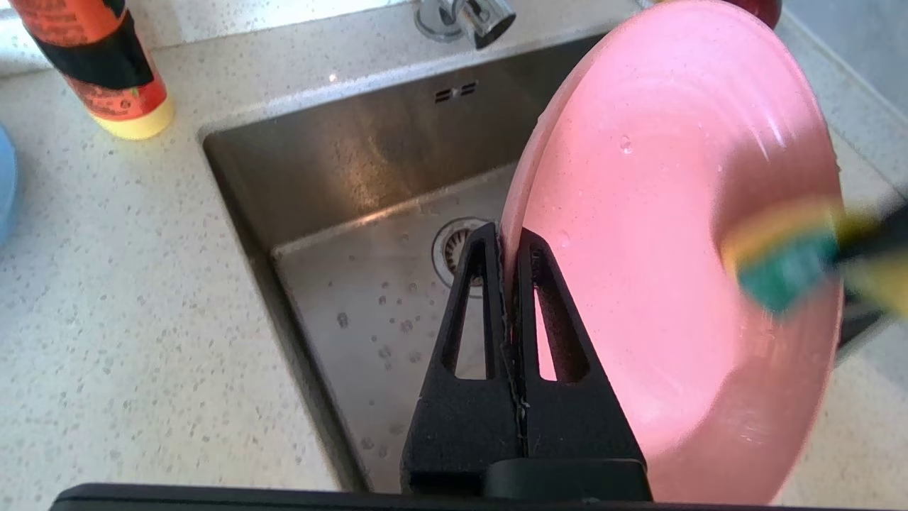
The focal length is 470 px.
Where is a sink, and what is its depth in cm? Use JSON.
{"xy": [340, 212], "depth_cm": 56.4}
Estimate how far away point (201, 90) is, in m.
0.386
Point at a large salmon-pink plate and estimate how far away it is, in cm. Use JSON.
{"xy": [681, 233], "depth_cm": 18.7}
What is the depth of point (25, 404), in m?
0.264
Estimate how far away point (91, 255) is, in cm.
30.8
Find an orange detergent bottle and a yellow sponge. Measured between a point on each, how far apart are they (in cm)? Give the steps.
Orange detergent bottle: at (96, 63), depth ≈ 29.0 cm
Yellow sponge: at (787, 263), depth ≈ 19.4 cm
Offset across the image ≈ 38.7 cm
Depth offset = 29.0 - 19.4 = 9.6 cm
Straight-line distance = sqrt(offset across the image^2 + depth offset^2) = sqrt(38.7^2 + 9.6^2) = 39.9 cm
